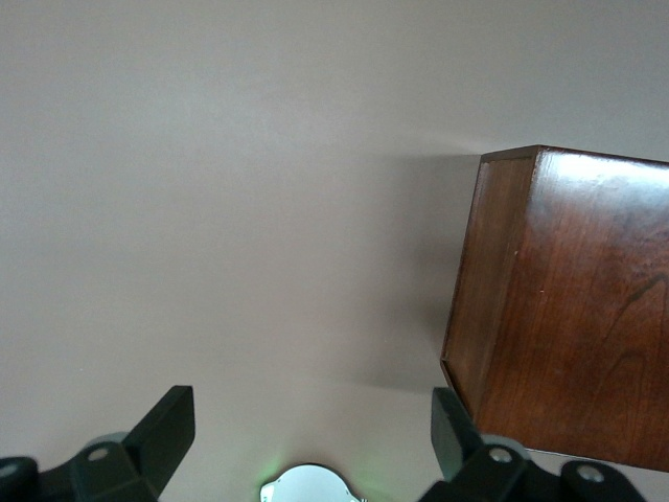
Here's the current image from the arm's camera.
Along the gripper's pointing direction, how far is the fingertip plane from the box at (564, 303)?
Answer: approx. 27.5 cm
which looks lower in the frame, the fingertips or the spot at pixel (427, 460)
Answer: the spot at pixel (427, 460)
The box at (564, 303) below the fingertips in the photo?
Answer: no
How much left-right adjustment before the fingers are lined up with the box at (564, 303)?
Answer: 25.7 cm to the right
